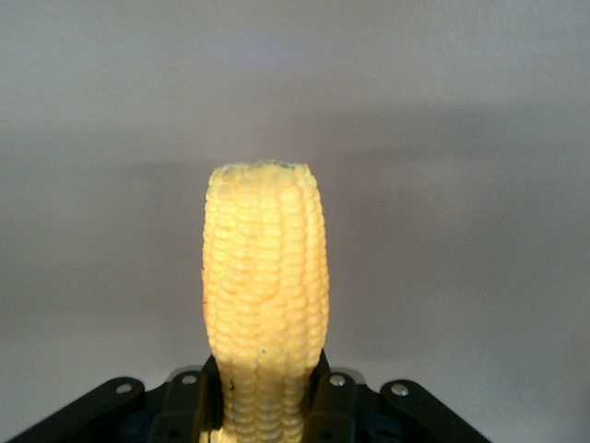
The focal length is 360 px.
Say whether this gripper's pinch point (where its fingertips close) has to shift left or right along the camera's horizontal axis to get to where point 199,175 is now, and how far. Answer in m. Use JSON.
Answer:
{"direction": "left", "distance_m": 0.050}

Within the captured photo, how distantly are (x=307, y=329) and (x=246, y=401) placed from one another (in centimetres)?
3.2

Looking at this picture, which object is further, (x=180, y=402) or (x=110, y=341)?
(x=110, y=341)

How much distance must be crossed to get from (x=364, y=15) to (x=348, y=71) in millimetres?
29

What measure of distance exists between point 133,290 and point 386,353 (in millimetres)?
194

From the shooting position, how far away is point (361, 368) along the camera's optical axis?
28.1cm

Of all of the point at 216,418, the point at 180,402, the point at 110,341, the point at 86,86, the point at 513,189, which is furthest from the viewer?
the point at 110,341

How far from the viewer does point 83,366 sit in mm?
269

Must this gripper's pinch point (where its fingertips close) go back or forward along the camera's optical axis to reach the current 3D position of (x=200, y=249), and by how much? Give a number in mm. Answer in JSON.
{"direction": "forward", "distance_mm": 74}

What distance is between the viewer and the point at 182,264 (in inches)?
9.50

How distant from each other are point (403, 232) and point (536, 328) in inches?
5.55

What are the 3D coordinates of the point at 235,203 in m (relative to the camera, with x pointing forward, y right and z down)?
(0.111, -0.019, -0.006)

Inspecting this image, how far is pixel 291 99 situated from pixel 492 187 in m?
0.141

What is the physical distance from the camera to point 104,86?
20.0 centimetres

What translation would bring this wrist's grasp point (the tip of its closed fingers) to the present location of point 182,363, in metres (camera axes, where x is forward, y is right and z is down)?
(0.107, -0.077, 0.047)

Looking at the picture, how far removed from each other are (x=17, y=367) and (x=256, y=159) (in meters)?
0.243

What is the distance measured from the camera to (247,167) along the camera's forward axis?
0.382ft

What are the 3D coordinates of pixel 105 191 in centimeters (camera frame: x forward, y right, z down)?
(22.1, -12.0, -2.0)

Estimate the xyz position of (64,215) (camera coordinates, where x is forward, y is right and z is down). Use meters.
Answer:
(0.226, -0.149, -0.005)

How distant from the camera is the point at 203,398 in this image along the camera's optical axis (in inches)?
4.04

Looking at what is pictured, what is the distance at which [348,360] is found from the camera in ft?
0.909

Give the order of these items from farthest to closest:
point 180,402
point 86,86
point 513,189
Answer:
1. point 513,189
2. point 86,86
3. point 180,402

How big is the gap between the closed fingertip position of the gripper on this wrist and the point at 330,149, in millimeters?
121

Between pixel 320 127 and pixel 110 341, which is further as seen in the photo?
pixel 110 341

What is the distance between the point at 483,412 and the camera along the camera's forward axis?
0.304 meters

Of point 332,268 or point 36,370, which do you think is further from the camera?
point 36,370

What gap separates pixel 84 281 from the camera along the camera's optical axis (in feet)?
0.796
